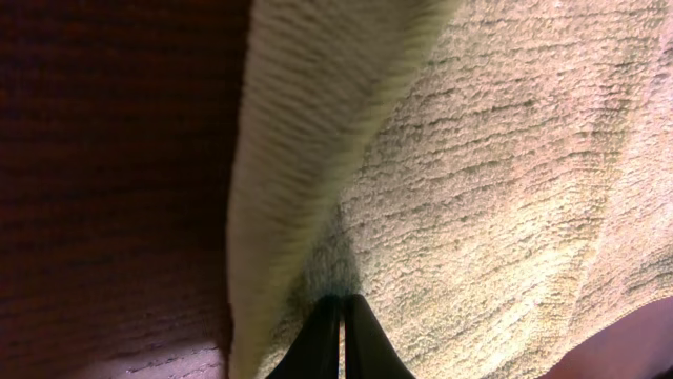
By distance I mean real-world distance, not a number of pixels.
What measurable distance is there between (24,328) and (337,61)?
2.99 inches

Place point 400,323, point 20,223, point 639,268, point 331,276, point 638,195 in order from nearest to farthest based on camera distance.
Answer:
point 20,223 < point 331,276 < point 400,323 < point 638,195 < point 639,268

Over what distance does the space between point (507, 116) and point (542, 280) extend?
0.082m

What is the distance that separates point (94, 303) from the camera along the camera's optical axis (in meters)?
0.066

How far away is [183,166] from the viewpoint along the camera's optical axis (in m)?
0.064

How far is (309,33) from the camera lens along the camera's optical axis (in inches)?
2.42

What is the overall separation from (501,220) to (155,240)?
0.326 ft

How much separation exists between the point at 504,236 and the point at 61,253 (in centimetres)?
11.9

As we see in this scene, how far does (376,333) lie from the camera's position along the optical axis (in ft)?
0.228

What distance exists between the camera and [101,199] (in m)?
0.060

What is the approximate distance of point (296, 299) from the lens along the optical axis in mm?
84

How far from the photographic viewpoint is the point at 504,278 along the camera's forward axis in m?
0.125

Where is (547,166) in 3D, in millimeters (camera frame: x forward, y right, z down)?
(112, 69, -8)

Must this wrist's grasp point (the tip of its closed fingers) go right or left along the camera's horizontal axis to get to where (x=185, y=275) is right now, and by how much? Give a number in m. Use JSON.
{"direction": "left", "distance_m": 0.032}

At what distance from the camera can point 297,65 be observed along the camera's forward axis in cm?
6.3

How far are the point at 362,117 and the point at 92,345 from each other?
0.238 ft

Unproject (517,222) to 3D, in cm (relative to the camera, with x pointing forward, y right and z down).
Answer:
(11.6, 6.1, 1.1)

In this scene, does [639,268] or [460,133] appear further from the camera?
[639,268]

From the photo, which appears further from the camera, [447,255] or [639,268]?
[639,268]

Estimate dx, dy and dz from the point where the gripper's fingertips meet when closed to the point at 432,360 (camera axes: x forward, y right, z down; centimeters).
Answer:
(2.8, 3.5, 2.8)

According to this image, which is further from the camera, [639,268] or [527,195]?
[639,268]

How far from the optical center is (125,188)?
6.1cm

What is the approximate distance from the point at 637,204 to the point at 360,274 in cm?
14.9

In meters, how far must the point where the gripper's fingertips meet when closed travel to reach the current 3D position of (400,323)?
0.024

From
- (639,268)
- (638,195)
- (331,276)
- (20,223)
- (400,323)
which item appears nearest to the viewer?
(20,223)

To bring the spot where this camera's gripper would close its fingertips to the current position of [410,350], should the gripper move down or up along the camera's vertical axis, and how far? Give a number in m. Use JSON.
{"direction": "down", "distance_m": 0.020}

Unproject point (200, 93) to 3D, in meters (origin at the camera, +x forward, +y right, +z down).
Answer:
(0.061, -0.025, -0.017)
